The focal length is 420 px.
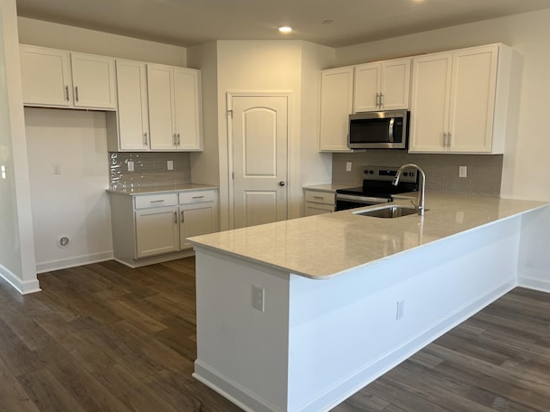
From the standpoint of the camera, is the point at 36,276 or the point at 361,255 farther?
the point at 36,276

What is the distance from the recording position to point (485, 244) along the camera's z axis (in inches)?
139

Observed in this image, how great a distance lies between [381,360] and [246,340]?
2.98 ft

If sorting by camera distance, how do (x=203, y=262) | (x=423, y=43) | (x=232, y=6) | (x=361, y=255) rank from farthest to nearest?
(x=423, y=43) > (x=232, y=6) > (x=203, y=262) > (x=361, y=255)

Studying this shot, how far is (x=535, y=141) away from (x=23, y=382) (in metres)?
4.47

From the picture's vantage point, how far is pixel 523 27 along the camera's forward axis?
12.7 feet

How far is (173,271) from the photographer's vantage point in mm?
4623

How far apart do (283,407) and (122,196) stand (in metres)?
3.35

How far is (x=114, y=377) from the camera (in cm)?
252

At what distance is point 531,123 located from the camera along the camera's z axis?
3922mm

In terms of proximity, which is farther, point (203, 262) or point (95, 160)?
point (95, 160)

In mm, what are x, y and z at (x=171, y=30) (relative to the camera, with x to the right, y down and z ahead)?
(-1124, -1910, 4586)

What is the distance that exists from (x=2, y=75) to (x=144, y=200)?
1.70 metres

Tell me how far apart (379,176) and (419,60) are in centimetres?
135

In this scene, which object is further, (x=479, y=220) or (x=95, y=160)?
(x=95, y=160)

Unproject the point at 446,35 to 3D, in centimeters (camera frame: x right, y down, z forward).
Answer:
(177, -176, 435)

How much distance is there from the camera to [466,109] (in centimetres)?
394

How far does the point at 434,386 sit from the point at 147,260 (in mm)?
3426

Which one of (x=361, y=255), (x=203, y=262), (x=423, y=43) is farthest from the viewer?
(x=423, y=43)

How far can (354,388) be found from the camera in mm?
2364

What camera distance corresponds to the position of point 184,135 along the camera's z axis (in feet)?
17.0

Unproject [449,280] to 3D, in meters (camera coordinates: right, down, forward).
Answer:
(1.28, 0.55, 3.09)

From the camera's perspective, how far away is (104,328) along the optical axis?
3174 mm
